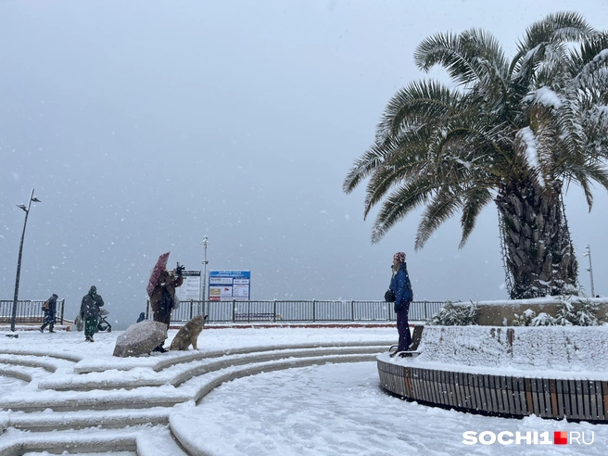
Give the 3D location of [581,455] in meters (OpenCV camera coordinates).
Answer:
(2.09, 1.71, 3.24)

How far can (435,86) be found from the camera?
7953 millimetres

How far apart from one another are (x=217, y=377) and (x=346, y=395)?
2.08m

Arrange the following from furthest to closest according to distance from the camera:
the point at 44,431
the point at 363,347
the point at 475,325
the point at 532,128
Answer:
the point at 363,347 > the point at 532,128 > the point at 475,325 > the point at 44,431

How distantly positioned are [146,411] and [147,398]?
18cm

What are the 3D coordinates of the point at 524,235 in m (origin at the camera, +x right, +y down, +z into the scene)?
(3.58, 0.13, 7.02)

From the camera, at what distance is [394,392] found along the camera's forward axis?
5.69m

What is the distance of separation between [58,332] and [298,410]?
16369mm

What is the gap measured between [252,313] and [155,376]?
15353 millimetres

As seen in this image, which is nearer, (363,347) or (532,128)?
(532,128)

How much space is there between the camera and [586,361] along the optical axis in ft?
14.7

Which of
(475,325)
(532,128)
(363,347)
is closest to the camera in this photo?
(475,325)

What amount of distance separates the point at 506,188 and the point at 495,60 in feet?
8.01

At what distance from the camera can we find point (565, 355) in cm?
456

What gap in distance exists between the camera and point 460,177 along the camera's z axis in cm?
795

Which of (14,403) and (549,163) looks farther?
(549,163)

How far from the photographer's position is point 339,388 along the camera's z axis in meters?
6.34

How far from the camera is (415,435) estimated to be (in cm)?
387

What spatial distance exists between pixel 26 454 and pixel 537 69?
9248 millimetres

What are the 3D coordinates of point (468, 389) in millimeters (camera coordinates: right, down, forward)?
(1789, 1759, 4695)

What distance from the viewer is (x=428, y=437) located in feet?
12.4

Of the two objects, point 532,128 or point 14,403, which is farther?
point 532,128

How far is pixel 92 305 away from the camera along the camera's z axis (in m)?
11.5
